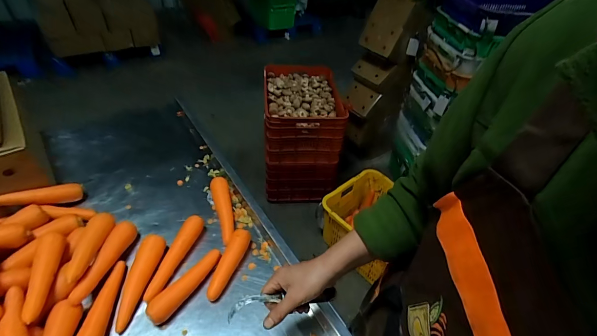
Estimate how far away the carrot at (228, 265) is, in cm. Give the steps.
Opposite edges: (246, 229), (209, 301)
Physical size ≈ 17.2 cm
Size in pixels = sqrt((246 - 209)^2 + (301 - 229)^2) = 81 px
Focal length ≈ 300 px
Distance = focal length * physical size / size in pixels = 300 * 17.2 / 81 = 63.7 cm
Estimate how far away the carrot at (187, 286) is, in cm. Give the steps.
Opposite edges: (219, 250), (150, 320)
Physical size ≈ 19.8 cm
Size in pixels = sqrt((219 - 150)^2 + (320 - 250)^2) = 98 px
Distance = focal length * physical size / size in pixels = 300 * 19.8 / 98 = 60.6 cm
